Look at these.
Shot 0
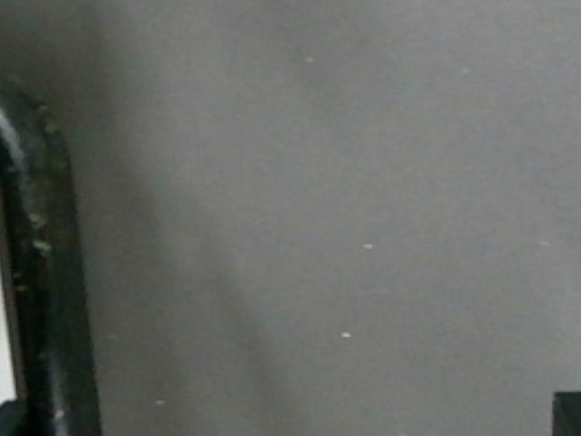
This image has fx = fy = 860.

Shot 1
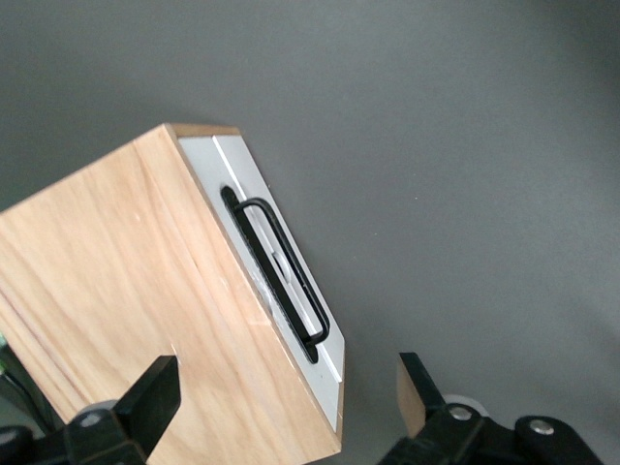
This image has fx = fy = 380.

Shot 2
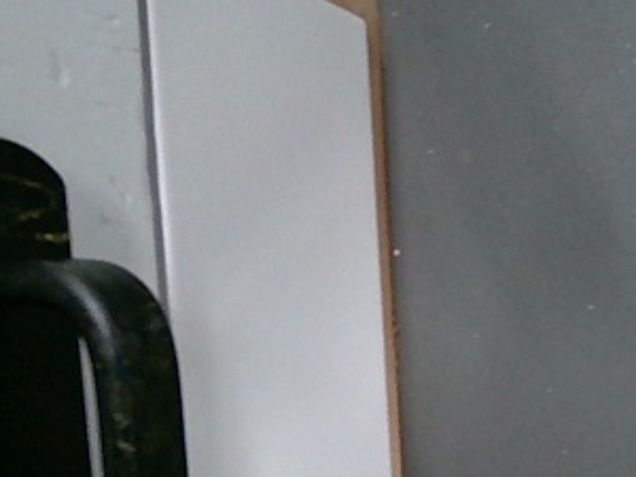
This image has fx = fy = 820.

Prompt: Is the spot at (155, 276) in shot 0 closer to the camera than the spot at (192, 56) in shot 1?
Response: yes

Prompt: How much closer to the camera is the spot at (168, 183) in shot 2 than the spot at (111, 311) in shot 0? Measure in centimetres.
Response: 12.2

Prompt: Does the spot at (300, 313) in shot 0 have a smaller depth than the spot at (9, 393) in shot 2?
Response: no

